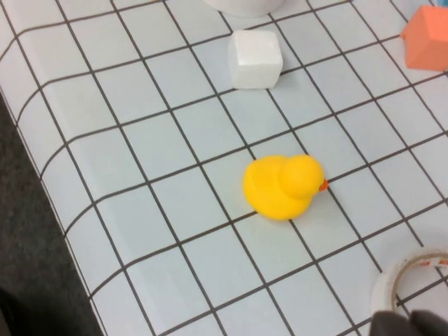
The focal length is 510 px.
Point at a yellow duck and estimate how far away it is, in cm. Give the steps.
Location: (281, 187)
Edge pixels: (243, 189), (319, 186)
Apparent span = √((319 − 243)² + (189 − 186)²) = 76 px
Physical span ≈ 5.6 cm
Distance = focal length × physical span / apparent span = 510 × 5.6 / 76 = 37.6 cm
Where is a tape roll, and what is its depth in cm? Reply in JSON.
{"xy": [407, 272], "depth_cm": 35.8}
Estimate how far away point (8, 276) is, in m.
1.007
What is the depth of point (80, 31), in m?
0.399
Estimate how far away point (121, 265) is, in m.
0.341
